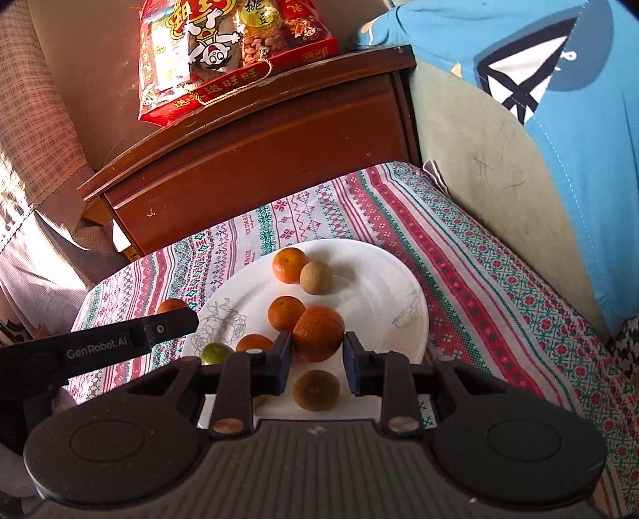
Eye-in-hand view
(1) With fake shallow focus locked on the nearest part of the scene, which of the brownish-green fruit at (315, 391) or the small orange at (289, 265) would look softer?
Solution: the small orange
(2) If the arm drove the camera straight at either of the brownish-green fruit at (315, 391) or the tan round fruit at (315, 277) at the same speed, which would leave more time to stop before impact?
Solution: the tan round fruit
